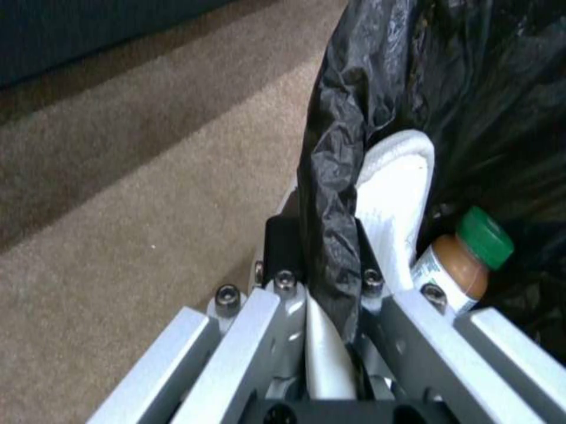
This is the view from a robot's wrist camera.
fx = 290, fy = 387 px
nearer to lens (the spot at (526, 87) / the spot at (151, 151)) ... the spot at (526, 87)
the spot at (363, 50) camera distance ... 121mm
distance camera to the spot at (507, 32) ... 147mm
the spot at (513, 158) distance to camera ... 179mm
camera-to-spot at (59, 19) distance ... 207mm
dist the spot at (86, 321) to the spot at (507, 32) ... 423mm
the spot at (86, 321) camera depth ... 331mm
